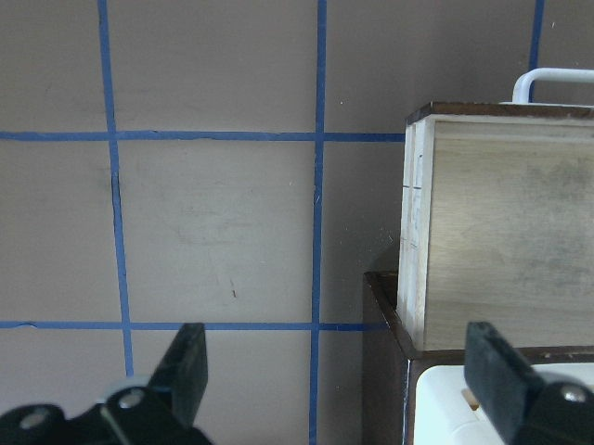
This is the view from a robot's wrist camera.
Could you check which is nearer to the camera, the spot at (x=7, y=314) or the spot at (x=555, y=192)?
spot at (x=555, y=192)

